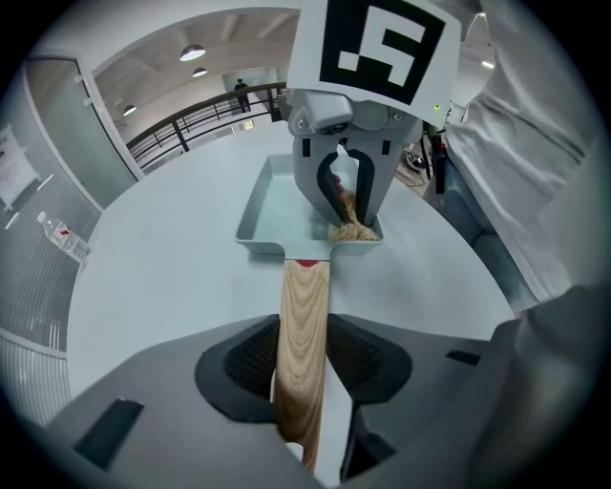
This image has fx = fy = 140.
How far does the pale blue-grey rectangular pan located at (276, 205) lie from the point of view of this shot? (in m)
Close to 0.22 meters.

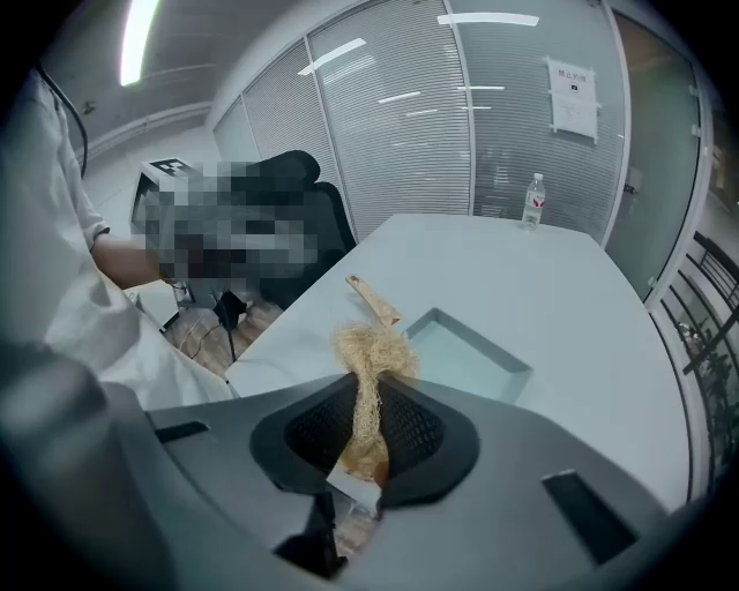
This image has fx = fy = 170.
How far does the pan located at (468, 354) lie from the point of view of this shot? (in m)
Close to 0.23 meters.

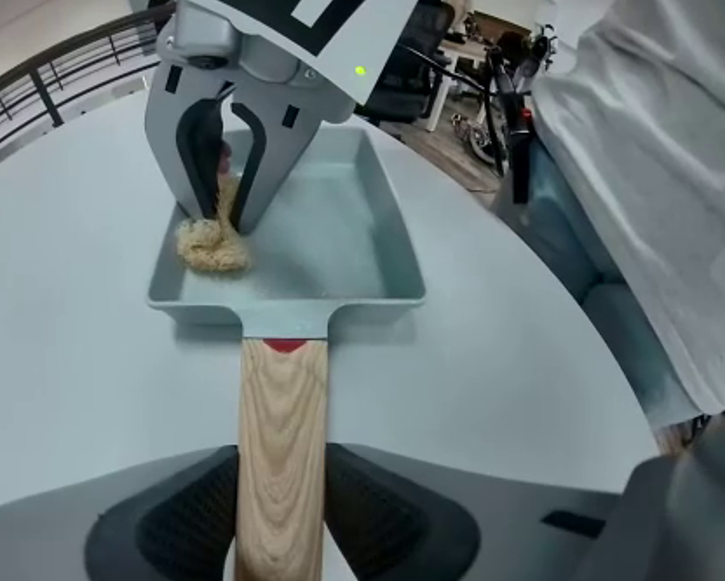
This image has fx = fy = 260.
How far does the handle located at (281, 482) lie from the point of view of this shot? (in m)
Close to 0.08 meters.

